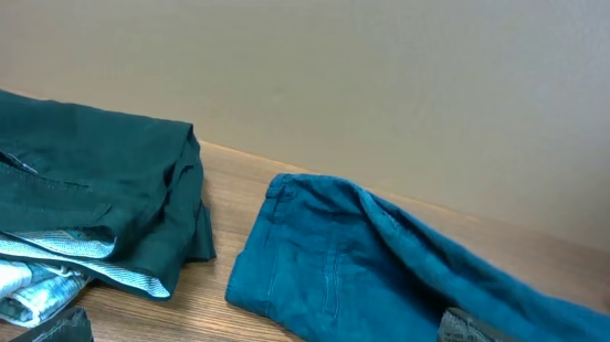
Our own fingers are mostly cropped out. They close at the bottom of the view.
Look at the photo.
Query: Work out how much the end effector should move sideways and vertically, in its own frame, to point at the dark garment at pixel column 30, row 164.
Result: Go 20.4 cm to the left and 3.5 cm down.
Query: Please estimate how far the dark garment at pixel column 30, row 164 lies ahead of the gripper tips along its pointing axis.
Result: The dark garment at pixel column 30, row 164: 21.6 cm.
